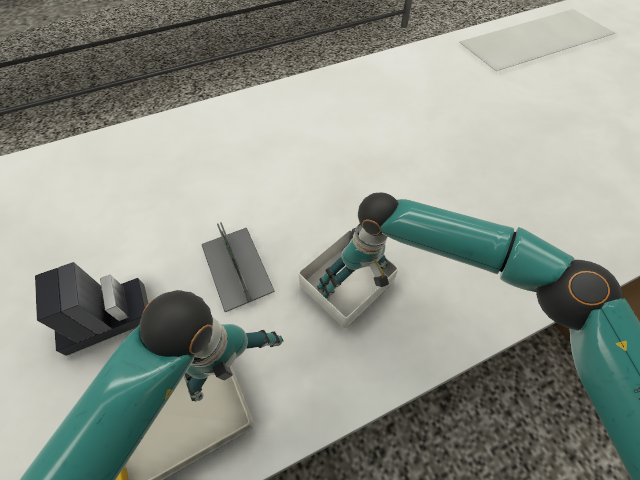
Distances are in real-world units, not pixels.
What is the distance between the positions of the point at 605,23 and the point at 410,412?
1.78 metres

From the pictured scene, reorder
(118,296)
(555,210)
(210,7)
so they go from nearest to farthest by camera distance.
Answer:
(118,296)
(555,210)
(210,7)

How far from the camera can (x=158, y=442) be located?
2.190ft

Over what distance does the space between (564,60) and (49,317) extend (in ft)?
5.76

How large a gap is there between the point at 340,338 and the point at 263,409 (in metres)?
0.21

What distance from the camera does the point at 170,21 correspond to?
315.3 centimetres

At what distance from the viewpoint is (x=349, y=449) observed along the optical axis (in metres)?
1.37

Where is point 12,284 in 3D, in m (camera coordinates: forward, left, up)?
(0.851, 0.723, -0.105)

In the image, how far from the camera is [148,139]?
1123 mm

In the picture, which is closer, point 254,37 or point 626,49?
point 626,49

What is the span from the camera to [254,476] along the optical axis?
0.64 meters

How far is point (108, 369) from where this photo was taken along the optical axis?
1.125 feet

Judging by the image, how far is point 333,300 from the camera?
82.1cm

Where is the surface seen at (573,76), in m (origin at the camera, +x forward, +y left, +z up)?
(1.292, -0.905, 0.584)

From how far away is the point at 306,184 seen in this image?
1.02 m

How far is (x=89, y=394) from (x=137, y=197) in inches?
30.28

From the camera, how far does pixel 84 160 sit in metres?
1.07

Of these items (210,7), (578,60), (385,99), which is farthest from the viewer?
(210,7)

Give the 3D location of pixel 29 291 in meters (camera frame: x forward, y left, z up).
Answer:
(0.841, 0.675, -0.120)

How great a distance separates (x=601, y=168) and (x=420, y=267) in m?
0.66

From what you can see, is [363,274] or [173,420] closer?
[173,420]

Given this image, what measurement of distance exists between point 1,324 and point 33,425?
0.25 metres

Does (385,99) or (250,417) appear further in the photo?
(385,99)
